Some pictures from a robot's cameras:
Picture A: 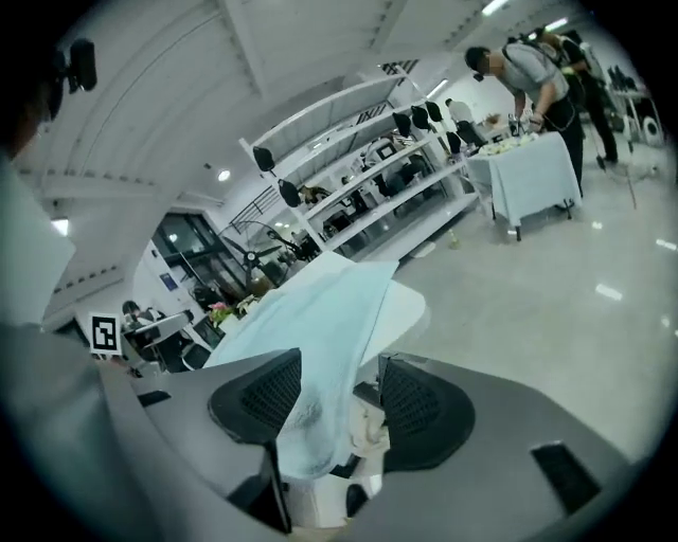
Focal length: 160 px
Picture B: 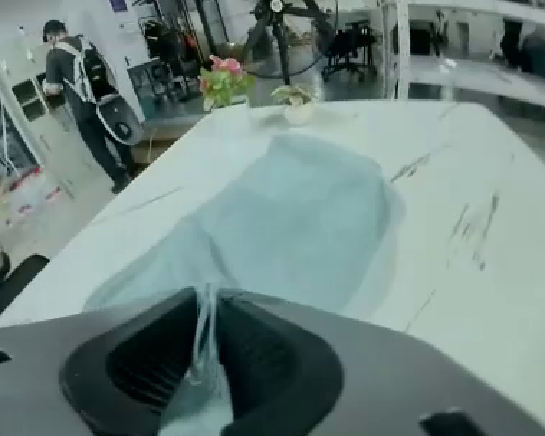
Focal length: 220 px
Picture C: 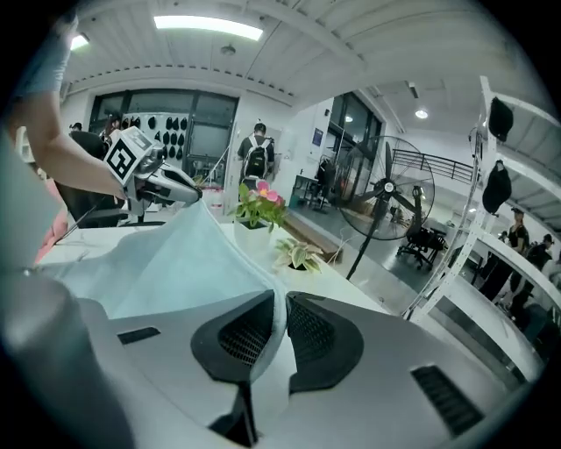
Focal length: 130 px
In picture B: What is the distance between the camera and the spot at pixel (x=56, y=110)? 130.1 centimetres
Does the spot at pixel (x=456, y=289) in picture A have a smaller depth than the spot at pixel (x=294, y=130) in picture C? yes
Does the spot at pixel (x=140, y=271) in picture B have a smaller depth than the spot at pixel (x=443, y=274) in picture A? yes
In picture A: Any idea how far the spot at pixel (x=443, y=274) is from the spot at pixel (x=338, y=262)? 109.9 centimetres
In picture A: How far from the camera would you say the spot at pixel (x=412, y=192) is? 140.0 centimetres
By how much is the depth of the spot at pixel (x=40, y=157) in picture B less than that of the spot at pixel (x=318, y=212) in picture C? 172.9 centimetres
